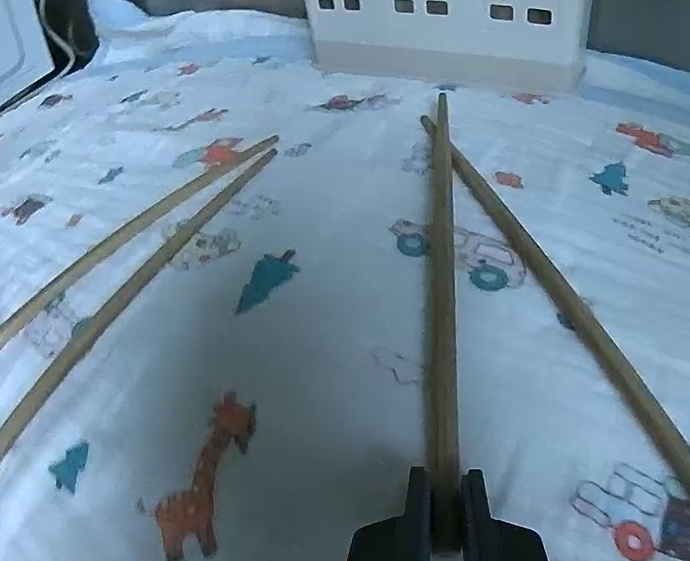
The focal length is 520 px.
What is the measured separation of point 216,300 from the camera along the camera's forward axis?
18.8cm

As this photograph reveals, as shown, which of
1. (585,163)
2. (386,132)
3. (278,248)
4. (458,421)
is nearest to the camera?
(458,421)

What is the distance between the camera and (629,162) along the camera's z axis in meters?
0.222

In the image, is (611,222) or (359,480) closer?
(359,480)

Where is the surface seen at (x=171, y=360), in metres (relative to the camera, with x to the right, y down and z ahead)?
(-0.061, 0.026, 0.171)

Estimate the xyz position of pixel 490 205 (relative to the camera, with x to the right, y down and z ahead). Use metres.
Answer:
(0.058, -0.031, 0.204)

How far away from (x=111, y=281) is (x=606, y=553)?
0.211 m

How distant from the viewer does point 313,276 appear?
0.618 feet

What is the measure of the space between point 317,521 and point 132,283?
13.3cm

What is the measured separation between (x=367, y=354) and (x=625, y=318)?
86 mm

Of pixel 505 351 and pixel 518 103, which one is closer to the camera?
pixel 505 351

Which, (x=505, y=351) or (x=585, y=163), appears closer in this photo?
(x=505, y=351)

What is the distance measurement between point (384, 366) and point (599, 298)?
0.077 m

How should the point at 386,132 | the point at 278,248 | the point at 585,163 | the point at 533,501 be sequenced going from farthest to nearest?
the point at 386,132 → the point at 585,163 → the point at 278,248 → the point at 533,501

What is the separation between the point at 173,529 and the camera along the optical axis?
12.5 centimetres

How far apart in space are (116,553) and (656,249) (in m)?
0.213

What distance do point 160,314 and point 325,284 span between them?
65 millimetres

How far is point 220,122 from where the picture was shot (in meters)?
0.316

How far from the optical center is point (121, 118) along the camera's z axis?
0.368 meters

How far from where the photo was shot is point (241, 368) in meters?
0.162

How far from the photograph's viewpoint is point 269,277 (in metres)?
0.193

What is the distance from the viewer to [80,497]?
13.6 cm

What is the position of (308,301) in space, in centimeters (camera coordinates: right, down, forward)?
(-1.3, 0.7, 18.0)
